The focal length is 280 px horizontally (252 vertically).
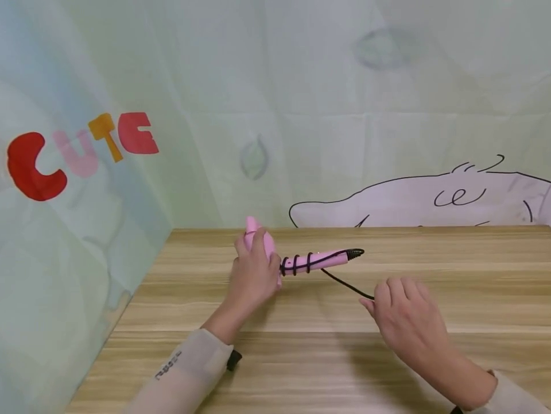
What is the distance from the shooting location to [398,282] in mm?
392

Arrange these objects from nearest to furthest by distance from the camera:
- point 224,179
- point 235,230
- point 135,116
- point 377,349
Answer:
point 377,349 → point 135,116 → point 224,179 → point 235,230

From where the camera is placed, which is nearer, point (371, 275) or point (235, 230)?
point (371, 275)

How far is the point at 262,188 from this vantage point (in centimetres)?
66.8

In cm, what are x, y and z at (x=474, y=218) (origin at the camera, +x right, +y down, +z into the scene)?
(50.9, 3.3, 67.3)

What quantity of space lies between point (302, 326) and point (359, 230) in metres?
0.32

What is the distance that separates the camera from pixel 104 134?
0.55m

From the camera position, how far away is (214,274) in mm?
658

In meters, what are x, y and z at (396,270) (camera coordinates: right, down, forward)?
(0.274, 0.158, 0.610)

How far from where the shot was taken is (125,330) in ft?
1.84

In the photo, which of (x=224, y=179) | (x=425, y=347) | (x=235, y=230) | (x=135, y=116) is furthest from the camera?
(x=235, y=230)

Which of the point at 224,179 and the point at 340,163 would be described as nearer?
the point at 340,163

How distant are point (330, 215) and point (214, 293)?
0.34 m

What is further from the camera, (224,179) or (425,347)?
(224,179)

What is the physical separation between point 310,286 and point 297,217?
202 mm

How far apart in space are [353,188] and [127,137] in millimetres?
494

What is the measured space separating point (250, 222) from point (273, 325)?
223 millimetres

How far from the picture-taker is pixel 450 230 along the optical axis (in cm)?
68.4

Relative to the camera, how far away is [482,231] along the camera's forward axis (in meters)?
0.67

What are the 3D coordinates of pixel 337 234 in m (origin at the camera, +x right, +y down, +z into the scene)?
(0.165, 0.079, 0.726)

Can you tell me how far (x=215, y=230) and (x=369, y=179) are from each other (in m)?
0.43

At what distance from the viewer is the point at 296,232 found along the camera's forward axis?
0.73 m

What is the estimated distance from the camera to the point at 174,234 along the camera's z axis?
76.3 centimetres
